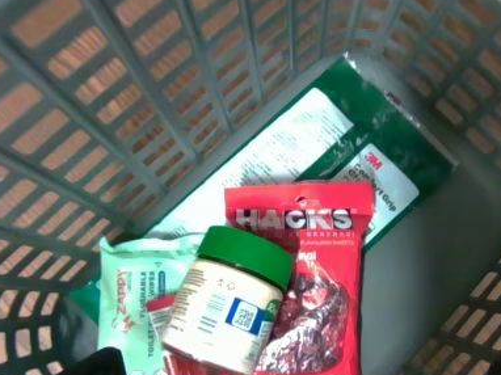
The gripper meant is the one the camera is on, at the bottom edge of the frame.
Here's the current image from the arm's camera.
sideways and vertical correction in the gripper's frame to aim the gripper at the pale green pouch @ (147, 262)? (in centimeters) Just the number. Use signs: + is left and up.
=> (+11.5, -9.2)
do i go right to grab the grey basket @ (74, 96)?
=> No
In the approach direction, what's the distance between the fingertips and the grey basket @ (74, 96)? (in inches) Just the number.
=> 5.1
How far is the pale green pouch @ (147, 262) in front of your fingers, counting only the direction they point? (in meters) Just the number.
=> 0.196
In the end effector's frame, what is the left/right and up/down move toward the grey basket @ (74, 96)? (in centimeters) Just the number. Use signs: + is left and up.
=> (+10.5, +3.8)
